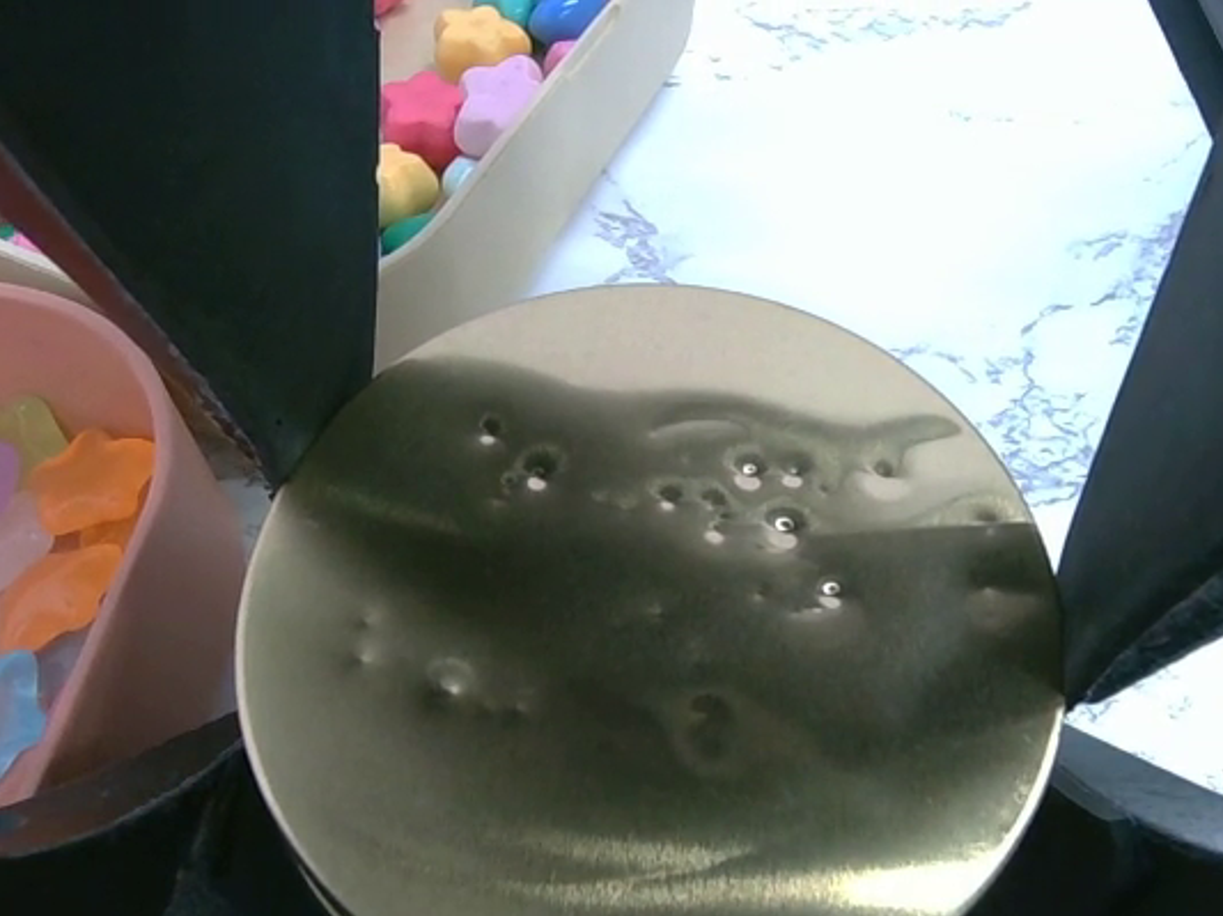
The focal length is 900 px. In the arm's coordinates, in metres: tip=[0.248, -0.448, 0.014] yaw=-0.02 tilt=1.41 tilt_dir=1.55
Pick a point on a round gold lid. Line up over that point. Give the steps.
Round gold lid: pixel (650, 623)
Going straight down, the gripper lands at: (641, 664)
Gap right in the picture ≈ 0.000 m
Gap up in the picture ≈ -0.022 m (measured in the arm's xy plane; from this camera angle, the point appears above the landing spot)
Picture right, in the arm's axes = (cos(yaw), sin(yaw)) = (cos(-0.02), sin(-0.02)) = (1.000, -0.020)
Picture up, in the arm's axes = (-sin(yaw), cos(yaw)) = (0.020, 1.000)
Move = gap right × picture right + gap up × picture up = 0.000 × (1.000, -0.020) + (-0.022) × (0.020, 1.000) = (0.000, -0.022) m
New position = tip + move = (0.248, -0.448) + (0.000, -0.022) = (0.248, -0.470) m
Distance to move = √(0.000² + (-0.022)²) = 0.022 m
Lined up before moving (within 0.02 m)? 0.022 ≥ 0.02, so no
